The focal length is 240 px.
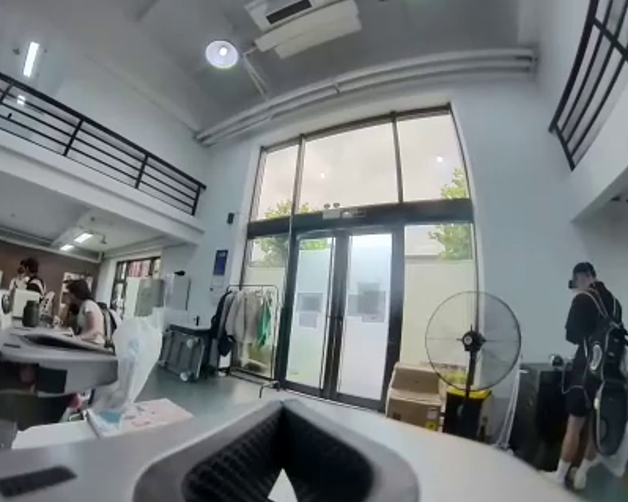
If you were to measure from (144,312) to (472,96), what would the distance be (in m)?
6.89

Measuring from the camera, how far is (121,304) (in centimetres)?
486.6

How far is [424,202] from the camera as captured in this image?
126.14 inches

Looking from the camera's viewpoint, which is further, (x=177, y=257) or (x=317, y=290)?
(x=177, y=257)

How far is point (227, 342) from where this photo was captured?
333.1 cm

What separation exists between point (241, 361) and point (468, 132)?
5.01 m

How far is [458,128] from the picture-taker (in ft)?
10.29

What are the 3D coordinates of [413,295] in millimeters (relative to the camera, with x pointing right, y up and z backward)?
(1285, -544, -2966)

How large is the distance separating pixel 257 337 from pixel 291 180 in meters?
2.83

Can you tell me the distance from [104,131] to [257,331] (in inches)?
163.13

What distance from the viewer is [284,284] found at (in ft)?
12.15

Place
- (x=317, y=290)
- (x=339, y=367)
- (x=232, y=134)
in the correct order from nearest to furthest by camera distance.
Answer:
1. (x=339, y=367)
2. (x=317, y=290)
3. (x=232, y=134)

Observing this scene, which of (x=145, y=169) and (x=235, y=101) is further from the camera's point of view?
(x=235, y=101)

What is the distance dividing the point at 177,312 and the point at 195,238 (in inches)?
59.33

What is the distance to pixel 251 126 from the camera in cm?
441.6

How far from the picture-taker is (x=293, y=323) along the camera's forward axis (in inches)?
137.82

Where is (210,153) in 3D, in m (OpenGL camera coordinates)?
(-2.341, 2.323, -5.078)

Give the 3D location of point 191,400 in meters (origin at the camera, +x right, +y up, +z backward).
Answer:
(-1.426, -1.753, -2.234)

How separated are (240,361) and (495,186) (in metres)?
4.61

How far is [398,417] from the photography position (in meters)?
1.82

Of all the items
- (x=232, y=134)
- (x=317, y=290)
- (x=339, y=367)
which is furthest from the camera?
(x=232, y=134)

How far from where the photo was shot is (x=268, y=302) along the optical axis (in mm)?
3296
